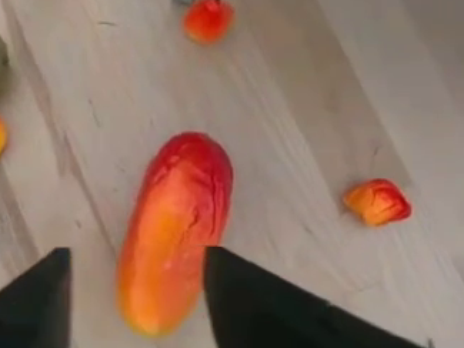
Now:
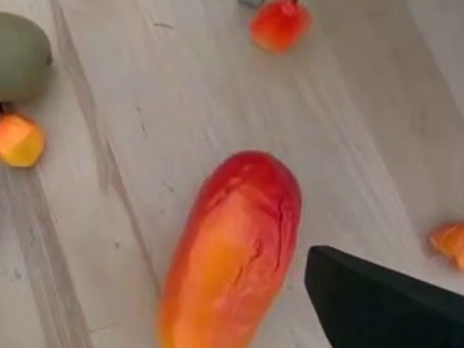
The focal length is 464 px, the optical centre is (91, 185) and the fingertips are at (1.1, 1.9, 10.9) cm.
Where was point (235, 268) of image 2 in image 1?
[178, 233]
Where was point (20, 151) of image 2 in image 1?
out of view
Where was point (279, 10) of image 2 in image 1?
[205, 8]
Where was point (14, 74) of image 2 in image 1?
out of view
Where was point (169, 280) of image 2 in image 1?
[124, 249]
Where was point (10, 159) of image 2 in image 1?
out of view
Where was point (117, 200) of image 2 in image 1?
[75, 183]
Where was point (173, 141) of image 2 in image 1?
[122, 128]
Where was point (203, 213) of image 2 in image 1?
[149, 188]
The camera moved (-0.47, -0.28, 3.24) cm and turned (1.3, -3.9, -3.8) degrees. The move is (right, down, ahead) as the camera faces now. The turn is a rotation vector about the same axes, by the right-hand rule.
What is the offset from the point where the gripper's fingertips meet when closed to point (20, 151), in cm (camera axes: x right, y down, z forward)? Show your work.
In image 1: out of view, so can't triangulate
Depth: about 26.4 cm
Right of the camera = (x - centre x) * depth / focal length = (20 - 91) * 26.4 / 464 = -4.0 cm
Down from the camera = (y - centre y) * depth / focal length = (151 - 185) * 26.4 / 464 = -1.9 cm
From the fingertips = (right, down, depth) - fingertips = (-4.0, -1.9, 26.4) - (1.1, 1.9, 10.9) = (-5.1, -3.8, 15.5) cm
Would the fingertips close on that exact spot? no
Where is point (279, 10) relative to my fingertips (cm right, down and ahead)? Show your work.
In image 1: (205, 8)
Lens distortion: small
Corrected for the turn = (205, 8) rotated by (-1.3, 3.9, 3.8) degrees = (249, 26)
Disparity in x = 249 - 279 = -30 px
Pixels from centre = 249 - 91 = 158 px
Depth = (focal length * move right - pixels from centre * move ahead) / disparity = (464 * (-0.47) - 158 * 3.24) / (-30) = (-218.08 - 511.92) / (-30) = -730 / (-30) = 24.3 cm
Right of the camera = (x - centre x) * depth / focal length = (279 - 91) * 24.3 / 464 = 9.8 cm
Down from the camera = (y - centre y) * depth / focal length = (10 - 185) * 24.3 / 464 = -9.2 cm
From the fingertips = (right, down, depth) - fingertips = (9.8, -9.2, 24.3) - (1.1, 1.9, 10.9) = (8.7, -11.1, 13.4) cm
Would the fingertips close on that exact spot? no
